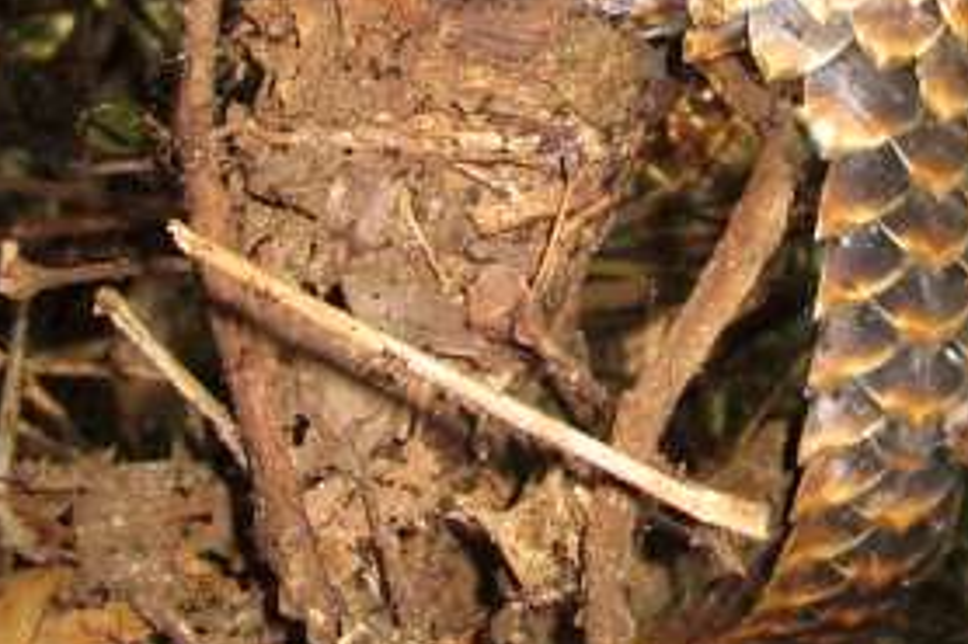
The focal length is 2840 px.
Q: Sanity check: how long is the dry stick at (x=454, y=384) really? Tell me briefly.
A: The longest visible dimension of the dry stick at (x=454, y=384) is 20.0 cm.
